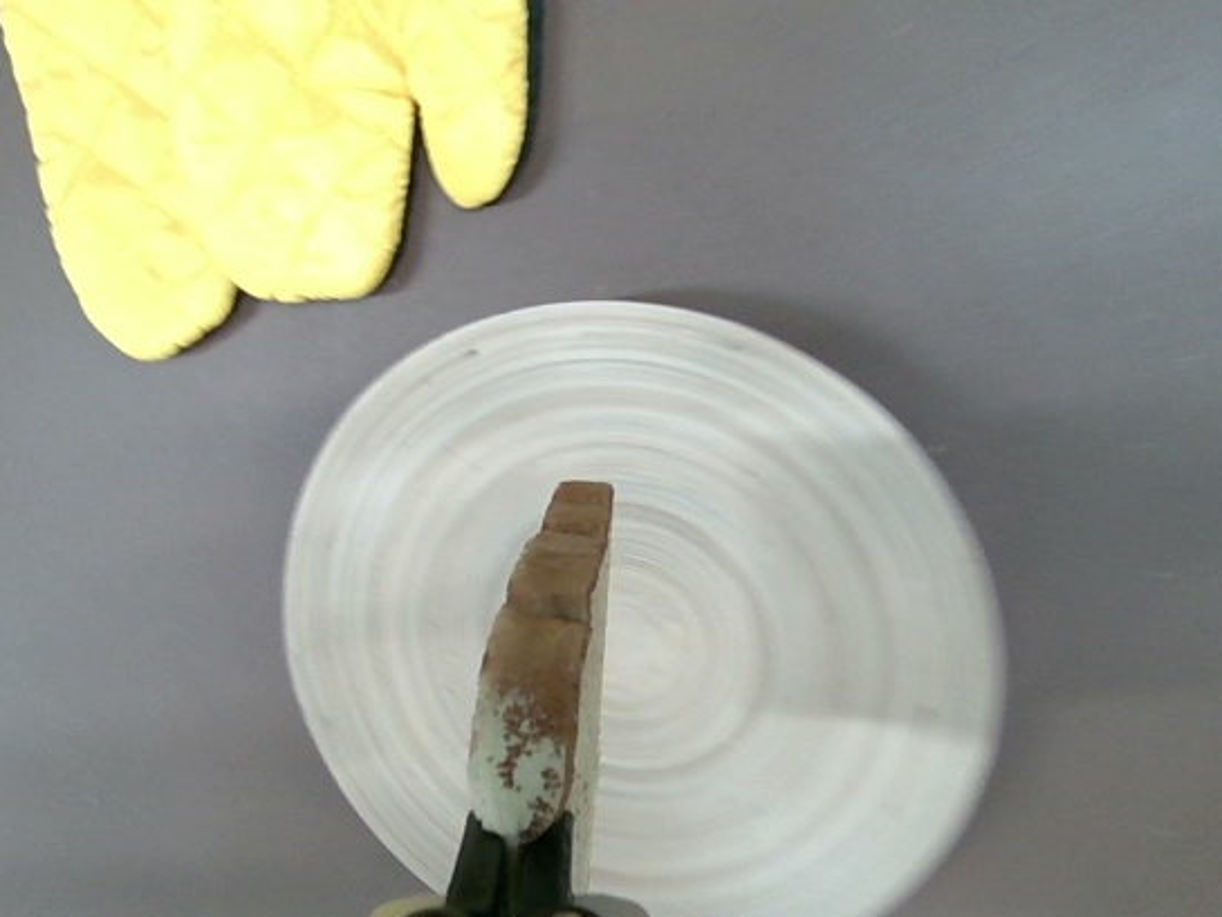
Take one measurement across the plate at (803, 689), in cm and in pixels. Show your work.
Real size ≈ 29.8 cm
Opposite edges: (289, 535), (998, 705)
Size in the image = √((998 - 289)² + (705 - 535)²) = 729 px
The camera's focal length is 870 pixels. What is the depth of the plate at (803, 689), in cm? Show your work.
Depth = focal length · real size / size in the image = 870 · 29.8 / 729 = 35.6 cm
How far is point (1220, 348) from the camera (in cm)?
30.4
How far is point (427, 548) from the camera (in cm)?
39.0
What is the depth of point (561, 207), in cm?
35.8
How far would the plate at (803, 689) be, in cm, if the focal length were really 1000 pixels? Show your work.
Depth = focal length · real size / size in the image = 1000 · 29.8 / 729 = 40.9 cm
